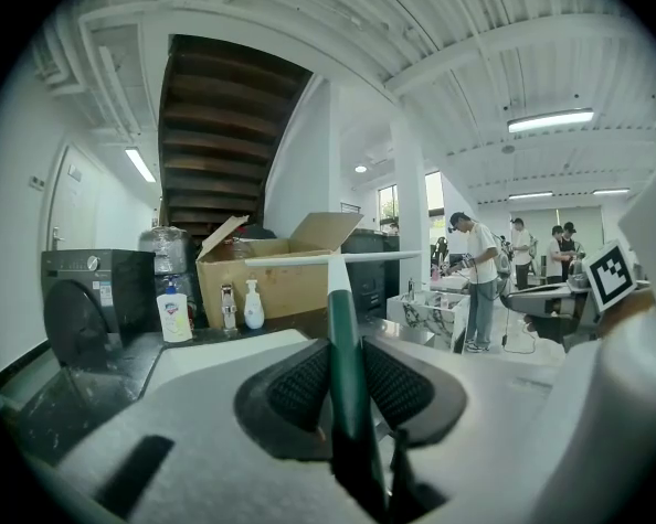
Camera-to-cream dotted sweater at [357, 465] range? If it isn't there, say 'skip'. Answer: skip
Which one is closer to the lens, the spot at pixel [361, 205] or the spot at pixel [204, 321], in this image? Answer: The spot at pixel [204, 321]
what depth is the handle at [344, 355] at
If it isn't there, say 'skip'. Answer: 0.10 m
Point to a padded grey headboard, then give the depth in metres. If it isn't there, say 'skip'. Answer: skip
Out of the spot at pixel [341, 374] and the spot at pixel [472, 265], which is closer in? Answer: The spot at pixel [341, 374]
